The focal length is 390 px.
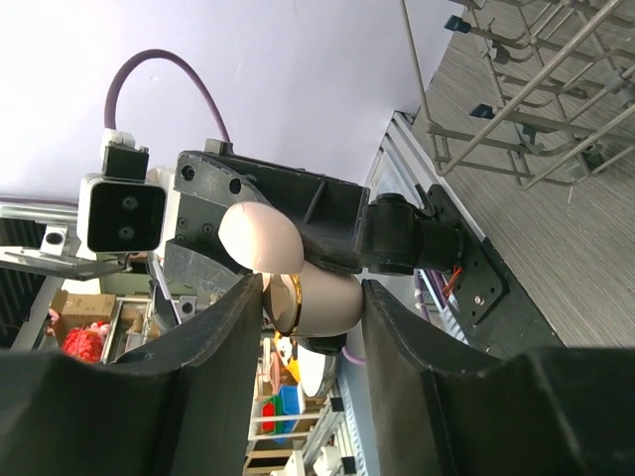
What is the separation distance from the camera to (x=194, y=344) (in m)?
0.079

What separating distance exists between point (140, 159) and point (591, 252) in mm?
351

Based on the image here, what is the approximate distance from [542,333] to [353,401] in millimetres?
463

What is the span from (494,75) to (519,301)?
218 mm

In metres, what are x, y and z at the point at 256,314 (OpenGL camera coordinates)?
(-0.019, -0.024, -0.121)

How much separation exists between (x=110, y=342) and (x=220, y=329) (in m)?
4.238

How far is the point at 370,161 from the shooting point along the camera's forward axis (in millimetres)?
759

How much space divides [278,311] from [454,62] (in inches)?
20.63

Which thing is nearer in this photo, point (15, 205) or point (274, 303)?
point (274, 303)

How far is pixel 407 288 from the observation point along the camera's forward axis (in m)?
0.604

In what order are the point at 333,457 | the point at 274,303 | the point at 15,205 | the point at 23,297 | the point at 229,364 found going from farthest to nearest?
the point at 23,297 > the point at 333,457 > the point at 15,205 > the point at 274,303 > the point at 229,364

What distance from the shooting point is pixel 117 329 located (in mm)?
3876

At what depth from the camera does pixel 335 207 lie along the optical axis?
193mm

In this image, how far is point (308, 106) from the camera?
0.661 meters

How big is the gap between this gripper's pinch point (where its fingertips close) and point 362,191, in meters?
0.067

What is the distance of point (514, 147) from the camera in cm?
29.4

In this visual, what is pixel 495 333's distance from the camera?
1.357 feet

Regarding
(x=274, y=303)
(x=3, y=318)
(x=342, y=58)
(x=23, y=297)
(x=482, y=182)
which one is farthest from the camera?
(x=23, y=297)

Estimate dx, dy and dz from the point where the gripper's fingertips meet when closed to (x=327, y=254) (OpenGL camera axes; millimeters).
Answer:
(6, 12, 18)

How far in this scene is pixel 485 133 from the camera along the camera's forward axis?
0.729ft

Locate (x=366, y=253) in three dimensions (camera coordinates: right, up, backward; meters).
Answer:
(0.052, -0.017, -0.423)

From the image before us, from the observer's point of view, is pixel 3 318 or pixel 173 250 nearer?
pixel 173 250

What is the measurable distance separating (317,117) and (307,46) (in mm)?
121

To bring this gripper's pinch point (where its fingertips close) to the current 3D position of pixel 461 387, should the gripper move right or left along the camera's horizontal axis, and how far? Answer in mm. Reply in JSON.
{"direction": "right", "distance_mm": 20}

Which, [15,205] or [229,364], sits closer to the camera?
[229,364]

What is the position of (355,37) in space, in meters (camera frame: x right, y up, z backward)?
(0.056, 0.309, -0.595)

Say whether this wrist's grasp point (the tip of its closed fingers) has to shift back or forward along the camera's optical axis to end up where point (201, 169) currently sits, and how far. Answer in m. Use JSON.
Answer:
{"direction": "forward", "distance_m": 0.045}
